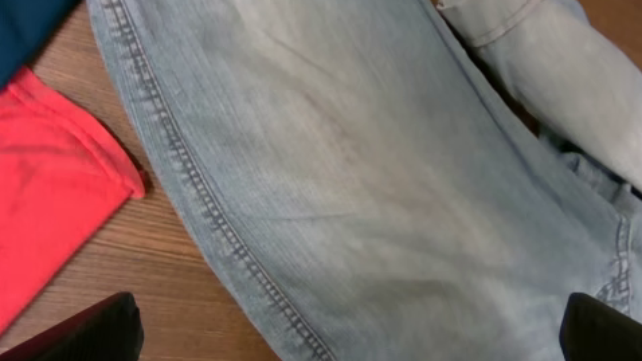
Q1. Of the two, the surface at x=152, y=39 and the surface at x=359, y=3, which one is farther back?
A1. the surface at x=359, y=3

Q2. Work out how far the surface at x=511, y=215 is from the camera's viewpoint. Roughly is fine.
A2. about 12 in

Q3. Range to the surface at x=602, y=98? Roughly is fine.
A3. about 11 in

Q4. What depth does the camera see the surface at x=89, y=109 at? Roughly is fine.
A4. about 10 in

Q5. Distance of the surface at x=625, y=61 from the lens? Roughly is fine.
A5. about 11 in

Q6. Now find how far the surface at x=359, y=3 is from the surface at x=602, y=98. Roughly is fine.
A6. about 7 in

